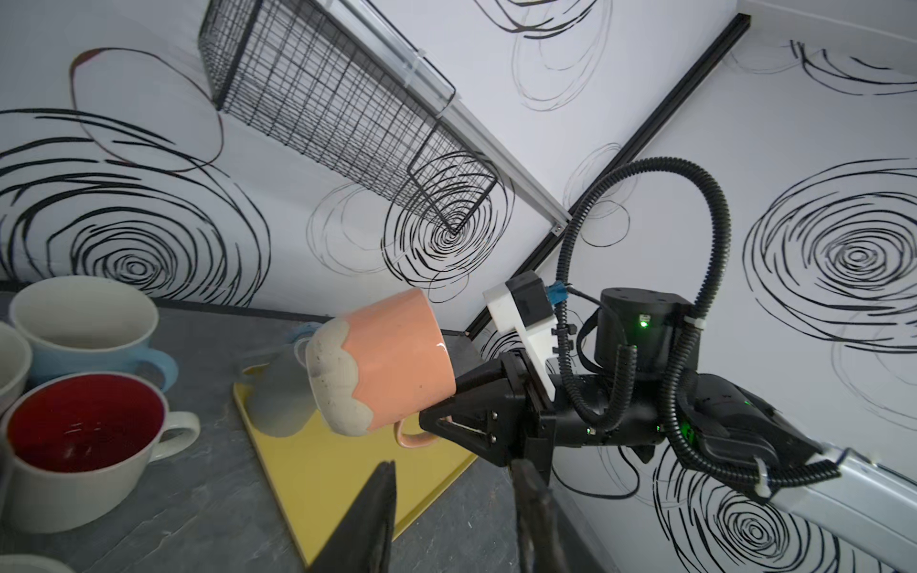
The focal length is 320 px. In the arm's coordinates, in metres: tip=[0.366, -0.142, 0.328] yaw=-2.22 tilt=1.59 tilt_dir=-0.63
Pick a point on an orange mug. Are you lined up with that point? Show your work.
Orange mug: pixel (377, 355)
Going straight down, the gripper lands: below the picture
Error right in the picture ~ -0.016 m
Error up in the picture ~ 0.115 m
Picture right, in the arm's axes = (cos(yaw), sin(yaw)) = (cos(-2.22), sin(-2.22)) = (-0.605, -0.797)
Picture up, in the arm's axes = (-sin(yaw), cos(yaw)) = (0.797, -0.605)
Move = error right * picture right + error up * picture up = -0.016 * (-0.605, -0.797) + 0.115 * (0.797, -0.605) = (0.101, -0.057) m
New position = tip + move = (0.366, -0.142) + (0.101, -0.057) = (0.467, -0.199) m
Distance to move = sqrt(0.101**2 + (-0.057)**2) = 0.116 m
Lined up (within 0.02 m)? 0.116 >= 0.02, so no
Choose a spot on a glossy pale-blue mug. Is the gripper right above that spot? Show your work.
Glossy pale-blue mug: pixel (87, 321)
Going straight down, the gripper lands: below the picture
Error right in the picture ~ -0.230 m
Error up in the picture ~ 0.188 m
Picture right, in the arm's axes = (cos(yaw), sin(yaw)) = (cos(-2.22), sin(-2.22)) = (-0.605, -0.797)
Picture up, in the arm's axes = (-sin(yaw), cos(yaw)) = (0.797, -0.605)
Move = error right * picture right + error up * picture up = -0.230 * (-0.605, -0.797) + 0.188 * (0.797, -0.605) = (0.289, 0.070) m
New position = tip + move = (0.366, -0.142) + (0.289, 0.070) = (0.655, -0.072) m
Distance to move = sqrt(0.289**2 + 0.070**2) = 0.297 m
Lined up (within 0.02 m)? 0.297 >= 0.02, so no
